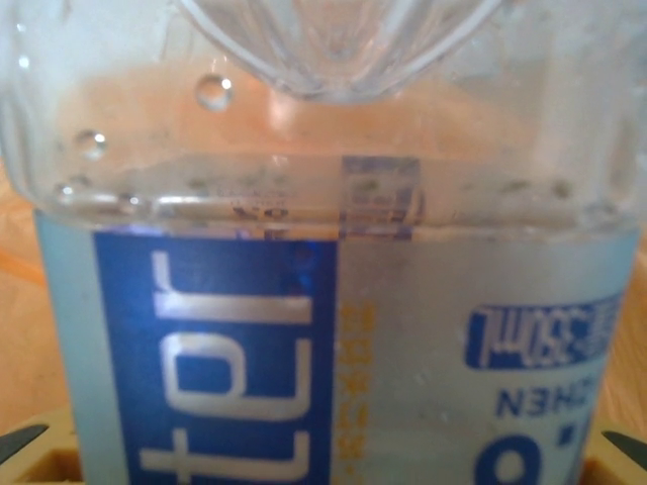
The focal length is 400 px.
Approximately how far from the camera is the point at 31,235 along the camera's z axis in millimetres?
171

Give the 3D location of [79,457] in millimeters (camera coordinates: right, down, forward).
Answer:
(-35, 32, 58)

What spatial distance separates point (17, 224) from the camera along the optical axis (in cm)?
16.4

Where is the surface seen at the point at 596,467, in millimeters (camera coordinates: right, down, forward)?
(40, 33, 57)

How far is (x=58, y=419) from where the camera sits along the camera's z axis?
0.067 m

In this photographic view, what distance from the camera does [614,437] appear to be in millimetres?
62

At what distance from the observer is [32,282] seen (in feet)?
0.590

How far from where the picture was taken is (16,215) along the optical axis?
0.163 metres

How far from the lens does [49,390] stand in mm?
200

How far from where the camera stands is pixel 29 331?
0.608 ft

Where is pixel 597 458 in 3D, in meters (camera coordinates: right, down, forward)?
(0.040, 0.032, 0.057)

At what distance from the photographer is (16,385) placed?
18.4 cm
